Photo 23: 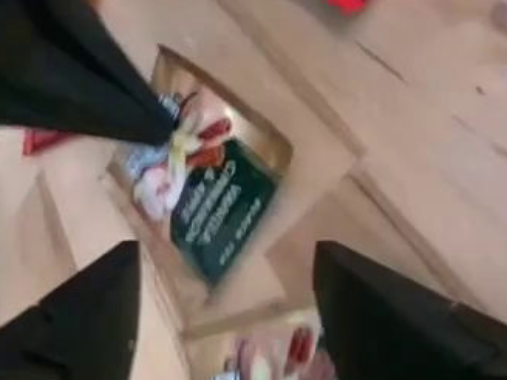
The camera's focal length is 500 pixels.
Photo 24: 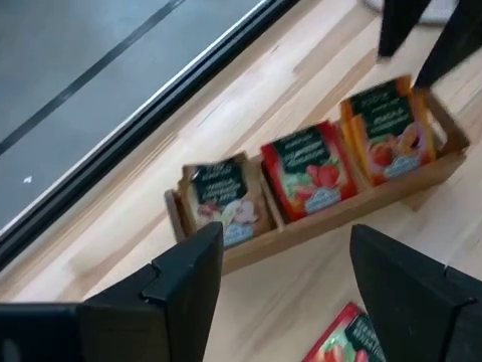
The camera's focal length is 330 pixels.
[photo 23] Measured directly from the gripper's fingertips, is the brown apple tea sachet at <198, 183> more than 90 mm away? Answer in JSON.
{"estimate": false}
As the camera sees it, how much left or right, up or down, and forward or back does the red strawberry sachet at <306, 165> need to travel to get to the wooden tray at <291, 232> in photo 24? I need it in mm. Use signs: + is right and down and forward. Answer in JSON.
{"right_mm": -13, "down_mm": 56, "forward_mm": -6}
